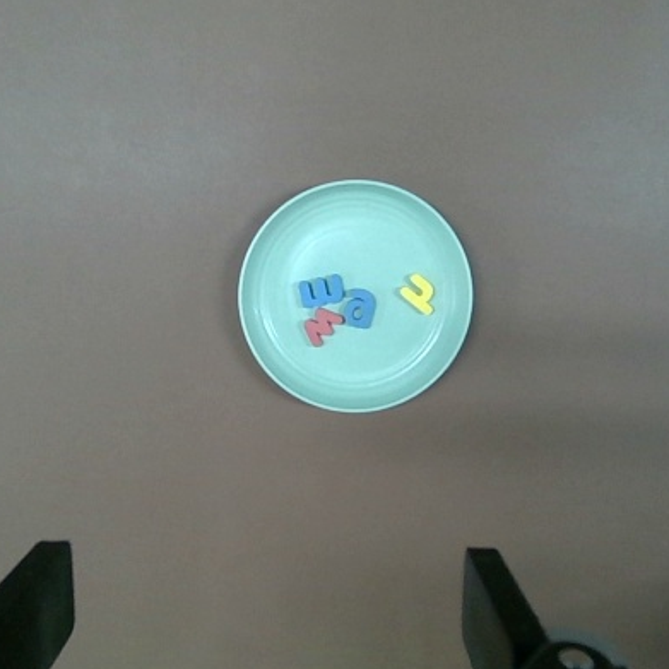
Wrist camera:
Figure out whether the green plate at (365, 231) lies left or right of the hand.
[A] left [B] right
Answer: B
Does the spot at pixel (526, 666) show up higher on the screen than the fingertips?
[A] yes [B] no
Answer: B
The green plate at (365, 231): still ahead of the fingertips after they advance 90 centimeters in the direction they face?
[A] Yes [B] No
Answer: B
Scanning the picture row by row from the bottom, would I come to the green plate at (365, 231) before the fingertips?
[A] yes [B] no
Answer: B
